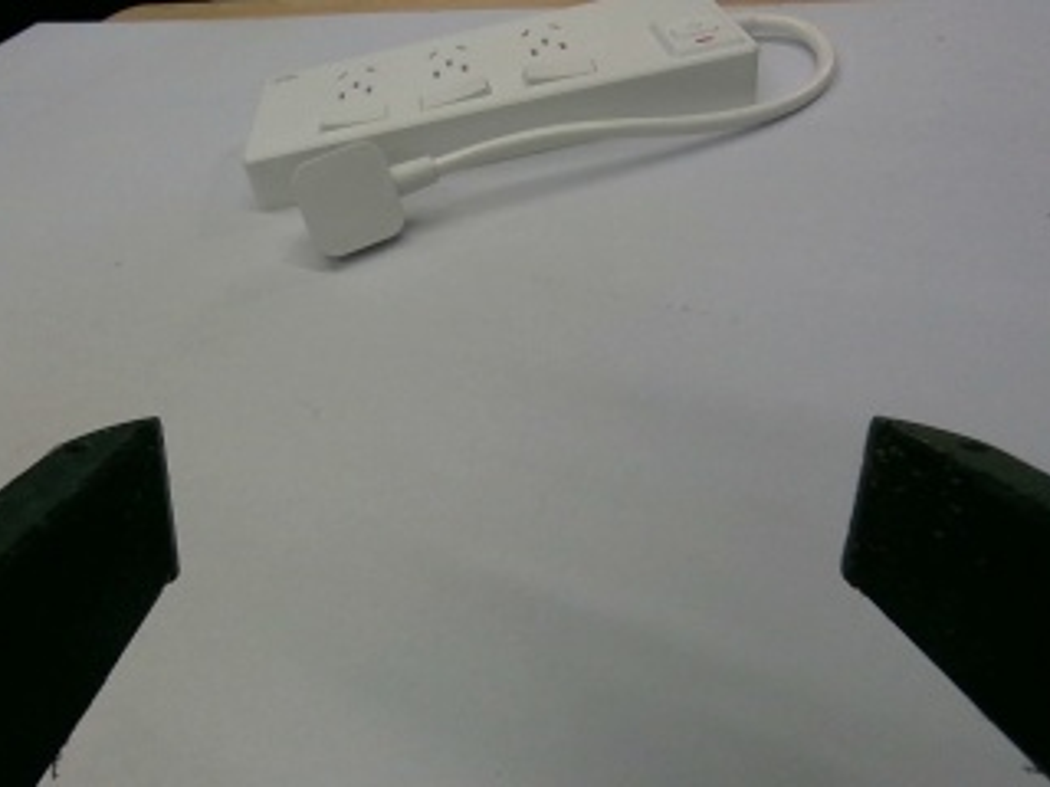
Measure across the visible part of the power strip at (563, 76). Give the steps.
Actual span ≈ 21.0 cm
Edge pixels: (247, 147), (747, 36)
Span in the image = √((747 - 247)² + (147 - 36)²) = 512 px
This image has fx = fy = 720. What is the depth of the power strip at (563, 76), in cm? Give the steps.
Distance = focal length × actual span / span in the image = 720 × 21.0 / 512 = 29.5 cm
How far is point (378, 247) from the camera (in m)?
0.28
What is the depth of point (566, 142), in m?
0.28
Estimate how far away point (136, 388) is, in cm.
24.7
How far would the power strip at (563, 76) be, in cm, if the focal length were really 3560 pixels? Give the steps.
Distance = focal length × actual span / span in the image = 3560 × 21.0 / 512 = 146.0 cm
